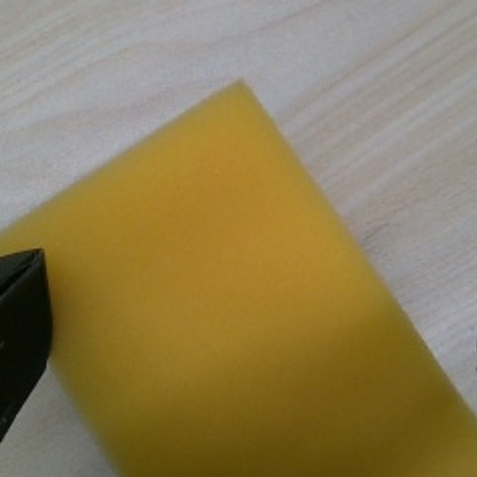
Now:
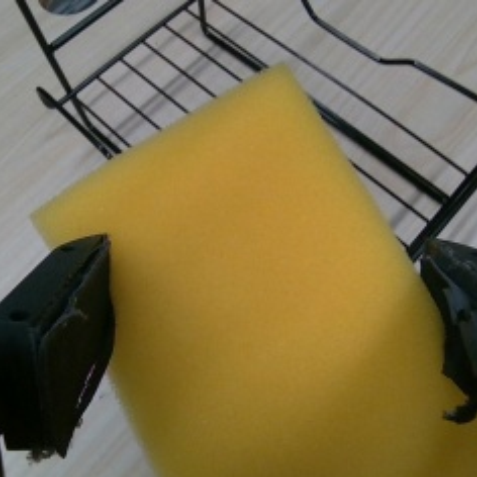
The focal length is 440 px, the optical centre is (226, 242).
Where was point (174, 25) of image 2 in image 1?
out of view
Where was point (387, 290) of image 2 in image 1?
moved
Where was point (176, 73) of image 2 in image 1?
out of view
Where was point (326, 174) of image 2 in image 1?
moved
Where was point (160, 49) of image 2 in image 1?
out of view
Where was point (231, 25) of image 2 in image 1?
out of view
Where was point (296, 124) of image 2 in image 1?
moved
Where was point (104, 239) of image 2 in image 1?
on the gripper
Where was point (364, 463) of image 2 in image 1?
out of view
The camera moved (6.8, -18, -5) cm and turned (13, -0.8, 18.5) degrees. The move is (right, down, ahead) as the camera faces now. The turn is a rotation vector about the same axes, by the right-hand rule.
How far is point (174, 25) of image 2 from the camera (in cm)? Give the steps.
Match in image 1: out of view, so can't triangulate
Depth by eye ≈ 30.4 cm
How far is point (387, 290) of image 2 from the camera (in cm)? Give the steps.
Match in image 1: it moved, so can't triangulate
Depth by eye ≈ 9.2 cm
